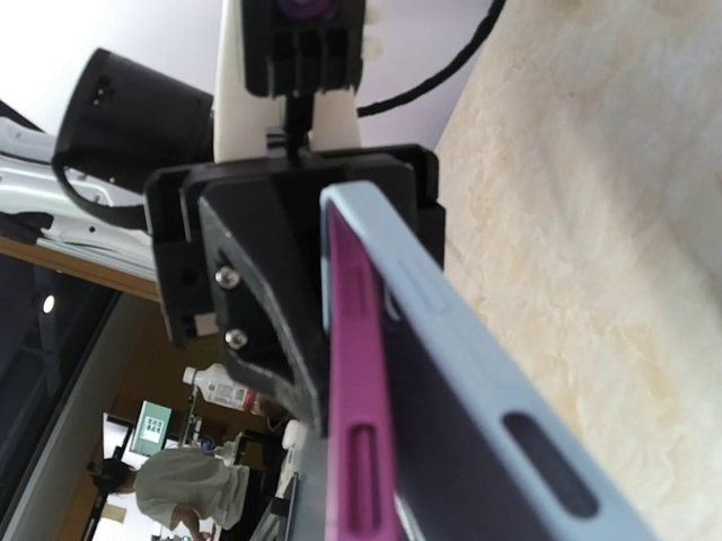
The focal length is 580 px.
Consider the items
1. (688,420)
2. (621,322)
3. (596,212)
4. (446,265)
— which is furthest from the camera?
(446,265)

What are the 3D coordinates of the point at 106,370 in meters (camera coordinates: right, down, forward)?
(-2.612, 1.047, 5.725)

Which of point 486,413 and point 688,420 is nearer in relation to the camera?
point 486,413

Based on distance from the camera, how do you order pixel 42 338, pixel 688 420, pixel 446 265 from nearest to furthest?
pixel 688 420
pixel 446 265
pixel 42 338

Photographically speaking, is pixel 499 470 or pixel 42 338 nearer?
pixel 499 470

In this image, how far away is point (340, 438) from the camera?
0.226 feet

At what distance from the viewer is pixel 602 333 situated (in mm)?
229

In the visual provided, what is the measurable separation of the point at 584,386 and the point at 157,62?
0.61m

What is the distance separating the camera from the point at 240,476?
2806 millimetres

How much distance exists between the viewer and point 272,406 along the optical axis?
1041 millimetres

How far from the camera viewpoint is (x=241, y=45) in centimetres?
15.0

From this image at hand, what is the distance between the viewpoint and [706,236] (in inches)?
7.19

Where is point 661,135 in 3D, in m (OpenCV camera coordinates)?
(0.130, -0.057, 0.224)

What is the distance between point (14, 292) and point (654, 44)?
540.9cm

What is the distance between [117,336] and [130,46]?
5.76m

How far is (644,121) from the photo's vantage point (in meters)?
0.24

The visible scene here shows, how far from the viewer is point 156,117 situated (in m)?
0.23

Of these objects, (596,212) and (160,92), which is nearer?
(160,92)

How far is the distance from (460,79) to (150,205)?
525 mm

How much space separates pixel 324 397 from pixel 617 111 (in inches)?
8.93

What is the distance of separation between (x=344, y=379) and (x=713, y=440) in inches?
5.40

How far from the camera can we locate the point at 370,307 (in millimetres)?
95

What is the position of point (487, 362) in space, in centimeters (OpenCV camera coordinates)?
(1.9, 1.3, 8.0)
